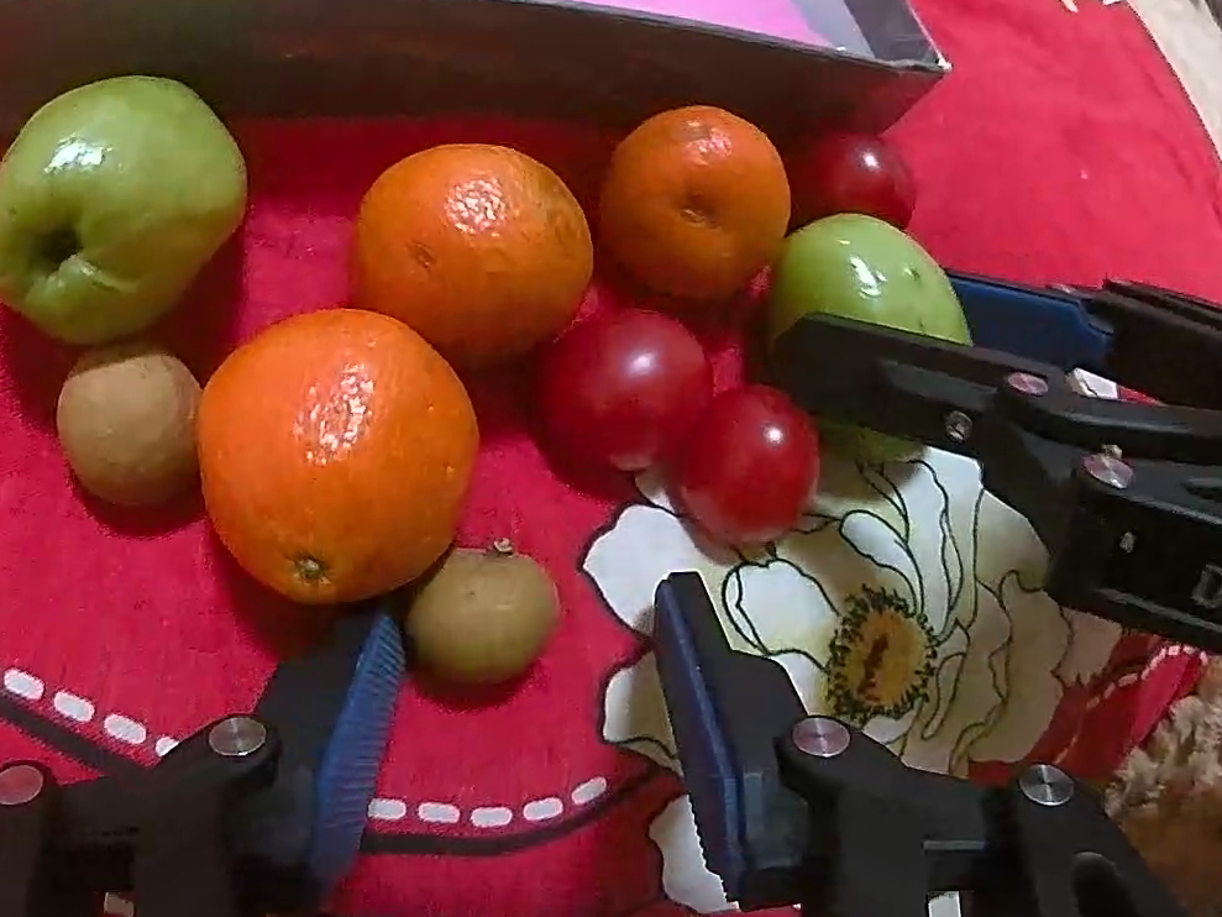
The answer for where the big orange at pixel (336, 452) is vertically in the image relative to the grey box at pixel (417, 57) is down.
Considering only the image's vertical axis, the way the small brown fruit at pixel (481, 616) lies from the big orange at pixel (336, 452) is down.
